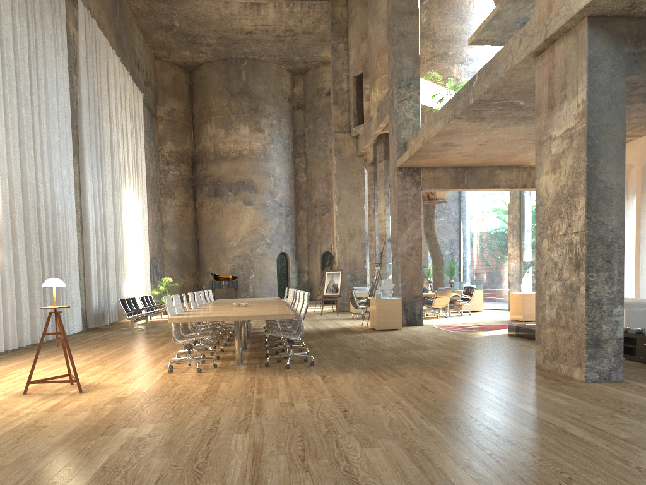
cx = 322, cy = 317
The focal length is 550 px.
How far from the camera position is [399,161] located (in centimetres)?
1310

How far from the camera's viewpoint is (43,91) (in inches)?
467

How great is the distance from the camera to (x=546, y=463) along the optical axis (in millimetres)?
3484

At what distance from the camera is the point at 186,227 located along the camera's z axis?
2704cm

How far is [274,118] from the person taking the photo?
2659 centimetres

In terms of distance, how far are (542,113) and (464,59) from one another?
35.3ft

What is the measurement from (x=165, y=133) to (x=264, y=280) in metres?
8.25

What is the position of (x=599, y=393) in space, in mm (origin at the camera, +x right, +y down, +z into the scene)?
(2723, 749, 5457)

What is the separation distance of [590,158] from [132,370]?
20.6 ft

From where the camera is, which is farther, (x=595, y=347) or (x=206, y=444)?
(x=595, y=347)

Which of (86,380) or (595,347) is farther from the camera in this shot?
(86,380)

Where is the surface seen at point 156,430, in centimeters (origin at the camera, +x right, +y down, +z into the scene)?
(-135, 92, 451)

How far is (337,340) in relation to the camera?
11.0m

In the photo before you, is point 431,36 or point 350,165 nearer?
point 431,36

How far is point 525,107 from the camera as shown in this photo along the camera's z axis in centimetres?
886

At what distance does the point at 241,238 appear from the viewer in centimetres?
2631

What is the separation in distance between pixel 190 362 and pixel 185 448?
3.75 m

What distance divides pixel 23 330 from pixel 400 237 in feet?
27.6

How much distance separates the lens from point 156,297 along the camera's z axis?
950 inches

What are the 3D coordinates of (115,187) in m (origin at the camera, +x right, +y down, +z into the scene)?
(-6.46, -4.06, 17.28)

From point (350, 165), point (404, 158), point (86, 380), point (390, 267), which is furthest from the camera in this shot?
point (390, 267)

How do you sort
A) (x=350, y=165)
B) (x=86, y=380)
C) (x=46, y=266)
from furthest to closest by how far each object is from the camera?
(x=350, y=165) > (x=46, y=266) > (x=86, y=380)

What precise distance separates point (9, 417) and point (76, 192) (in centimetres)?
1059
